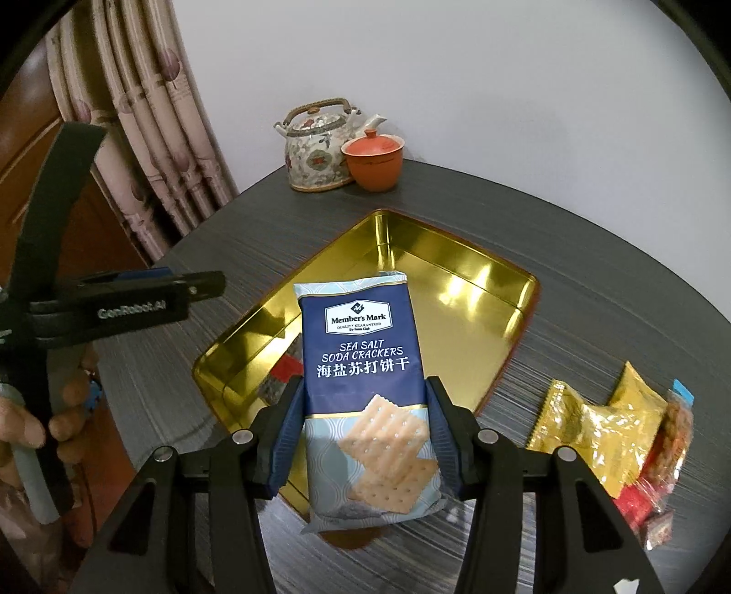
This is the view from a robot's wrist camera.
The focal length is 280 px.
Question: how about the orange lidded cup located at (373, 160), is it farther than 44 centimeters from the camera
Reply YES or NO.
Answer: NO

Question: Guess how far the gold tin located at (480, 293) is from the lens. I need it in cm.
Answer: 24.6 centimeters

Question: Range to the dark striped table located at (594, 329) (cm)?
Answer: 20.6 centimeters

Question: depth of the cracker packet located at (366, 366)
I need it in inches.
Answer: 4.5 inches

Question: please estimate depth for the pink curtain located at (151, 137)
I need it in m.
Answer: 0.566 meters

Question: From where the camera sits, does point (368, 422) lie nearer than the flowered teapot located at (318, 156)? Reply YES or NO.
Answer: YES

